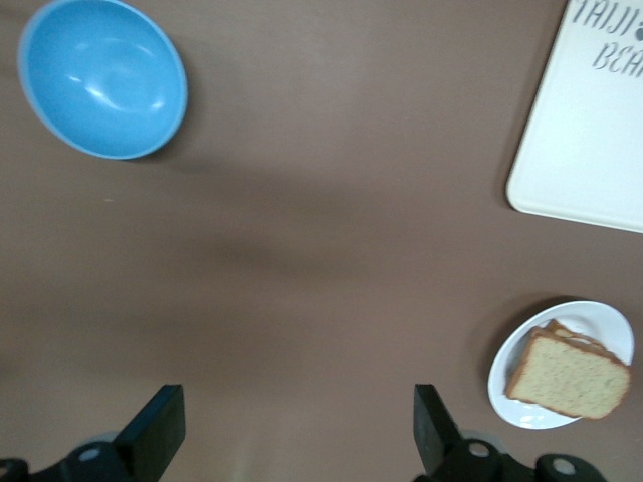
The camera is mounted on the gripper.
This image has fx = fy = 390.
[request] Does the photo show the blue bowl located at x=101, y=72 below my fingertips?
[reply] No.
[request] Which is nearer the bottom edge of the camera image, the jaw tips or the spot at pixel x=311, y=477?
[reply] The spot at pixel x=311, y=477 is closer to the bottom edge than the jaw tips.
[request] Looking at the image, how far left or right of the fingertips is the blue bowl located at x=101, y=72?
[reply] I'd say 205 mm left.
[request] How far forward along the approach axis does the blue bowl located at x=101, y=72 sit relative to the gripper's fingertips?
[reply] 226 mm from the fingertips.
